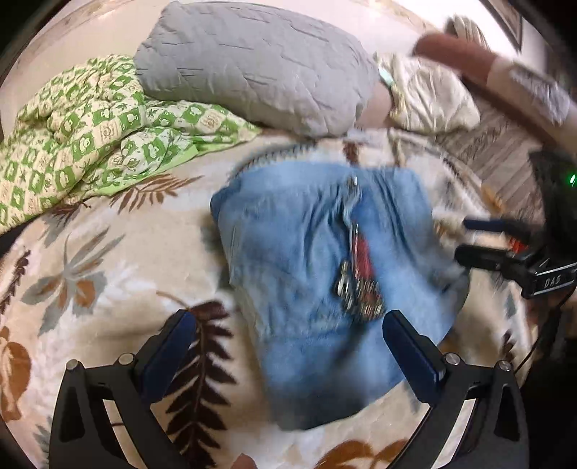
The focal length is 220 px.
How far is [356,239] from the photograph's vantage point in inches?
5.61

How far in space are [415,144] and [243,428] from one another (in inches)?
29.18

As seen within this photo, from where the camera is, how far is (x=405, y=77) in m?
0.496

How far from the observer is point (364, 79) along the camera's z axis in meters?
0.418

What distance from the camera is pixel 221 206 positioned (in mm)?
191

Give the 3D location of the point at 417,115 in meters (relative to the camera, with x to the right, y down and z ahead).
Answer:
(0.425, -0.434, 0.537)

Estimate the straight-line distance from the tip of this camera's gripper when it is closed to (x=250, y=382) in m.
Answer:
0.074

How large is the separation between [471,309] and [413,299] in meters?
0.160

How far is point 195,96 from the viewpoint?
33.0 cm

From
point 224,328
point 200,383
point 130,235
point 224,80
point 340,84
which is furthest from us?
point 340,84

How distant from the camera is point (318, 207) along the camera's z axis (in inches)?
6.38

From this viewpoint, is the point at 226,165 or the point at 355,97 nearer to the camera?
the point at 226,165

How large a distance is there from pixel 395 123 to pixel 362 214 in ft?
2.084

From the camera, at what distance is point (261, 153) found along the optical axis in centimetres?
36.6

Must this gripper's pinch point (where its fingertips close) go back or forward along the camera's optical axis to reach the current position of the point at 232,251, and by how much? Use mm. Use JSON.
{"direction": "forward", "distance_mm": 36}

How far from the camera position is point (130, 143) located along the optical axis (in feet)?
0.877

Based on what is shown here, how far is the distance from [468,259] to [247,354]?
190 mm

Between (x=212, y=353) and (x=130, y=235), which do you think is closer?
(x=212, y=353)

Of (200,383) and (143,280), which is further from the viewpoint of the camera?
(143,280)

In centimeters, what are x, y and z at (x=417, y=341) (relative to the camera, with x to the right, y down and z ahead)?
(5.5, 3.9, 7.6)

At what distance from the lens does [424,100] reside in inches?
19.98

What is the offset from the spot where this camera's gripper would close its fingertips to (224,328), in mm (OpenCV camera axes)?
(-52, 32, 40)

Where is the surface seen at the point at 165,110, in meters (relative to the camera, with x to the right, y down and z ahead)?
(-0.234, -0.265, 0.316)

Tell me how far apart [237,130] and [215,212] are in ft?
0.874

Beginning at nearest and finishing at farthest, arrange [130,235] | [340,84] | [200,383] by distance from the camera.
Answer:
[200,383] → [130,235] → [340,84]

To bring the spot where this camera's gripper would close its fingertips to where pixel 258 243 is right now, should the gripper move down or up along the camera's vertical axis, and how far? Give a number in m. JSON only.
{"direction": "up", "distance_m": 0.038}

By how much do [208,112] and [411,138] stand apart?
0.587m
